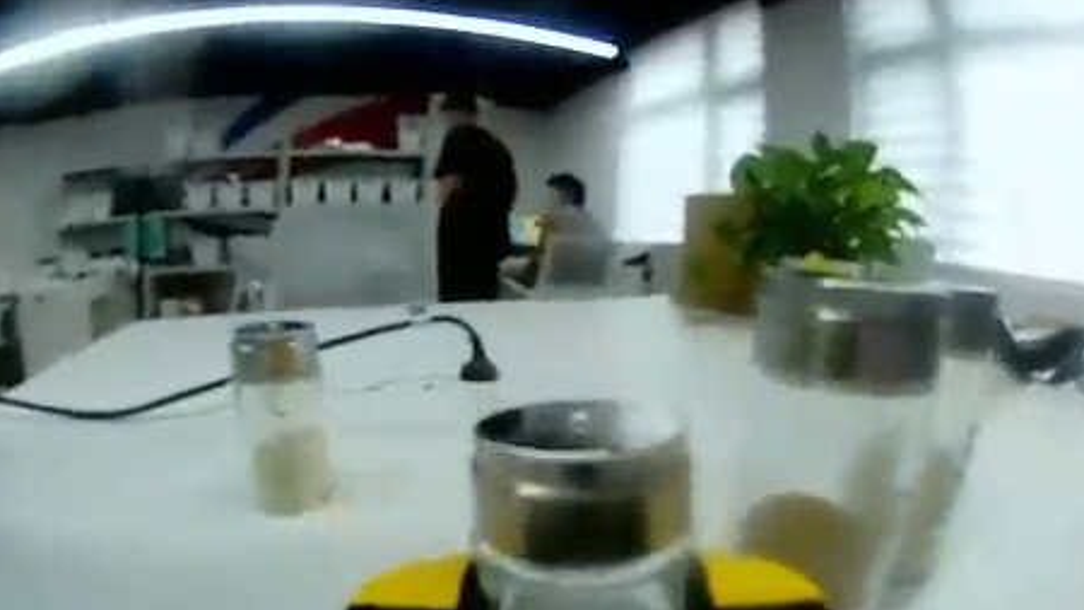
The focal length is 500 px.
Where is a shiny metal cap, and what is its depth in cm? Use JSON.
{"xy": [581, 485], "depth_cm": 8.0}
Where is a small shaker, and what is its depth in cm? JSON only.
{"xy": [581, 541], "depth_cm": 8.0}
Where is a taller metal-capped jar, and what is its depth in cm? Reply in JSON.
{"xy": [849, 353], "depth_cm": 10.4}
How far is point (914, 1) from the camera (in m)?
1.75
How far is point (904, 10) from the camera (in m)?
1.82
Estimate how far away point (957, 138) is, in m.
1.75
